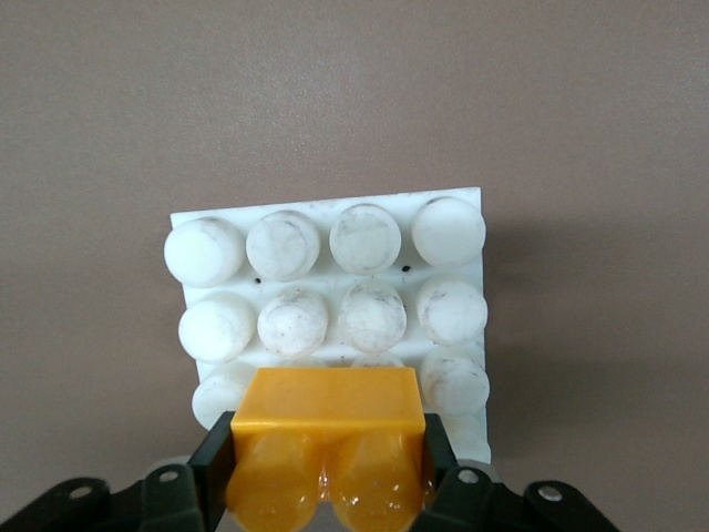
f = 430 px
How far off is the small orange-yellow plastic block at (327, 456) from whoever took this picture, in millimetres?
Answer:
135 millimetres
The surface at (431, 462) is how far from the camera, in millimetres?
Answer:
125 millimetres
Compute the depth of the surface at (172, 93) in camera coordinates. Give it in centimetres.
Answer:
17.4 centimetres
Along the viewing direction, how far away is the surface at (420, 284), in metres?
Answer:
0.181 metres
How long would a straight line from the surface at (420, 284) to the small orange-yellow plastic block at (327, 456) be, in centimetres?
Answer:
7.9 centimetres
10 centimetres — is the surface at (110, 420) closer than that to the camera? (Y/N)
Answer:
N
